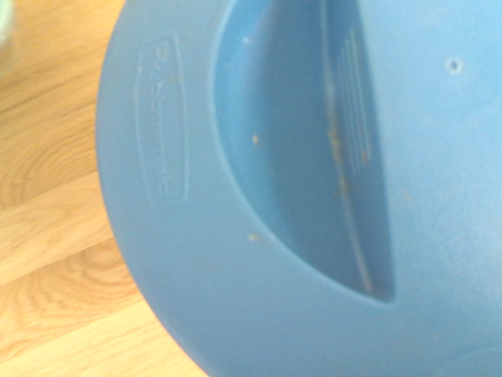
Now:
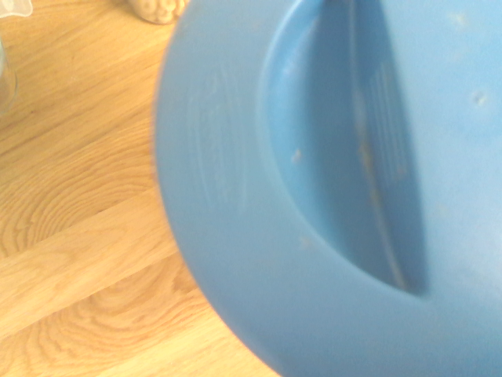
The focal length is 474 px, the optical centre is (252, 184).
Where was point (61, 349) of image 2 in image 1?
[51, 300]
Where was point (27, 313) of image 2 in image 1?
[21, 264]
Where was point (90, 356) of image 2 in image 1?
[79, 308]
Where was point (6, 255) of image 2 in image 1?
[4, 208]
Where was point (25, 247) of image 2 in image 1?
[21, 201]
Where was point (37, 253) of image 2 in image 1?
[33, 207]
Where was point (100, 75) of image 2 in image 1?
[102, 39]
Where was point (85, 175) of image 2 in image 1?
[83, 135]
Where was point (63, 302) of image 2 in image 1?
[55, 255]
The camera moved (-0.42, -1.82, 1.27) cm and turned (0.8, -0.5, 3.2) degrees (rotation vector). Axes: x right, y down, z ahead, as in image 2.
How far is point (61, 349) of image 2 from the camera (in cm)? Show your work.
Match in image 1: (51, 300)
Lens distortion: small
With the camera's turn undone = (51, 300) rotated by (-0.8, 0.5, -3.2) degrees = (62, 318)
Disparity in y = 318 - 349 = -31 px
Pixels from centre = 318 - 184 = 134 px
Depth = (focal length * move down - pixels from centre * move ahead) / disparity = (474 * (-1.82) - 134 * 1.27) / (-31) = (-862.68 - 170.18) / (-31) = -1032.86 / (-31) = 33.3 cm
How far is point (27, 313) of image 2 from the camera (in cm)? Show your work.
Match in image 1: (21, 264)
Lens distortion: small
With the camera's turn undone = (21, 264) rotated by (-0.8, 0.5, -3.2) degrees = (30, 283)
Disparity in y = 283 - 313 = -30 px
Pixels from centre = 283 - 184 = 99 px
Depth = (focal length * move down - pixels from centre * move ahead) / disparity = (474 * (-1.82) - 99 * 1.27) / (-30) = (-862.68 - 125.73) / (-30) = -988.41 / (-30) = 32.9 cm
